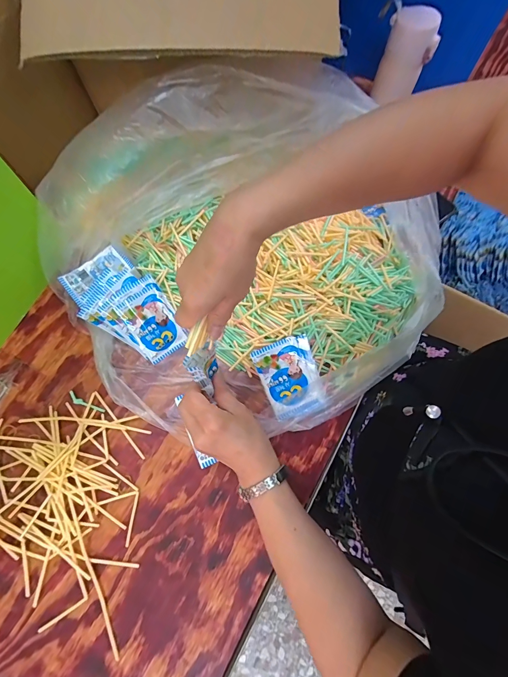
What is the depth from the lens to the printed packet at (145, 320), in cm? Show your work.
Edges: (126, 294), (167, 356)
True size across the line of sight: about 11.5 cm
Size in the image = sqrt((167 - 126)^2 + (356 - 294)^2) = 74 px
Focal length: about 320 px
Depth = focal length * true size / size in the image = 320 * 11.5 / 74 = 49.7 cm
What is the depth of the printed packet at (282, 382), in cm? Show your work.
Edges: (276, 341), (304, 413)
True size across the line of sight: about 11.3 cm
Size in the image = sqrt((304 - 276)^2 + (413 - 341)^2) = 77 px
Depth = focal length * true size / size in the image = 320 * 11.3 / 77 = 47.0 cm
